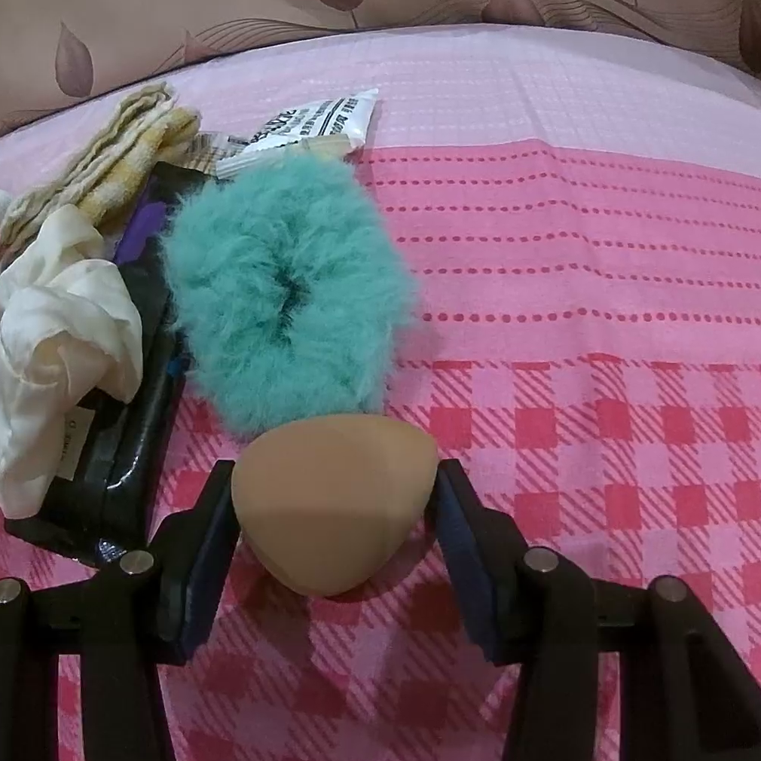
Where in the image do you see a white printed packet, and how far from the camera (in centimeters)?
(317, 125), 21.3 cm

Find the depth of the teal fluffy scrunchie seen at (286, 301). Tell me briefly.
Approximately 13.0 cm.

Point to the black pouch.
(120, 445)

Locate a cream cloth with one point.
(61, 346)

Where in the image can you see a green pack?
No green pack in view, so I can't say.

